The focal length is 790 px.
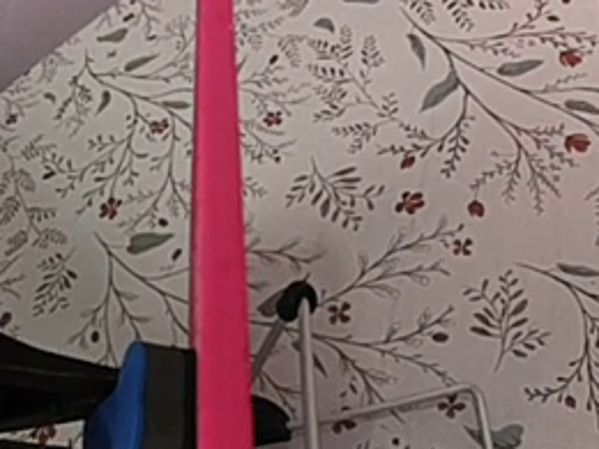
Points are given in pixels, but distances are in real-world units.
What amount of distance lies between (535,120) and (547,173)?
4.3 centimetres

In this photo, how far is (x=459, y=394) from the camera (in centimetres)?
36.7

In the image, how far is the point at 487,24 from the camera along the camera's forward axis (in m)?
0.52

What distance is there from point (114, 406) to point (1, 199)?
40.7cm

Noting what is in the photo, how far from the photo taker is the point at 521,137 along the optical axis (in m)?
0.45

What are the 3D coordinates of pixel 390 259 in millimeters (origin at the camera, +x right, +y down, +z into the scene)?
(50, 19, 428)

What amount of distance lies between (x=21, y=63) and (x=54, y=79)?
11.1cm

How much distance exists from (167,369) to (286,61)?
0.39m

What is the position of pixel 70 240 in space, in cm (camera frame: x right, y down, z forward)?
(-15.6, 1.0, 51.9)

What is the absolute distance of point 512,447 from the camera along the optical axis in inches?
13.49

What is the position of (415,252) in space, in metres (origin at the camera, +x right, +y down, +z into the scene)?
(0.064, 0.015, 0.427)

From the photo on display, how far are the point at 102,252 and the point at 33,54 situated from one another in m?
0.34

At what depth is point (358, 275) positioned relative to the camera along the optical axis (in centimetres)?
42.8

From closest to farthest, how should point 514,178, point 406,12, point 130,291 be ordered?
1. point 514,178
2. point 130,291
3. point 406,12

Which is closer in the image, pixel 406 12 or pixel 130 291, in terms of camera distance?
pixel 130 291

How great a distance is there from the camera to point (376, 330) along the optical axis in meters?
0.41

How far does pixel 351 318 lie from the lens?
1.353 ft

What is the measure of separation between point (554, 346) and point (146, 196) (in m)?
0.28

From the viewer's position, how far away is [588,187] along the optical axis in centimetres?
41.6

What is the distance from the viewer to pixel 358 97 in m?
0.52

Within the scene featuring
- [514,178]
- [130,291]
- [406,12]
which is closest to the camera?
[514,178]

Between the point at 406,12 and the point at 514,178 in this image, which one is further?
the point at 406,12
